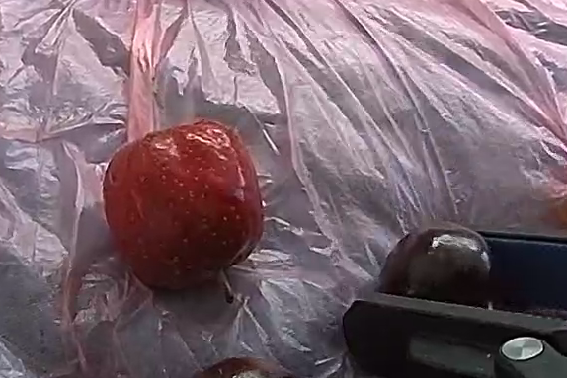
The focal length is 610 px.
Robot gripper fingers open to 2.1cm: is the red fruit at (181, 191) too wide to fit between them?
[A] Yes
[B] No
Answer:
[A] Yes
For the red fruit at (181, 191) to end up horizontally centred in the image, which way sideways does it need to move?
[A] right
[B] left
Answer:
[A] right
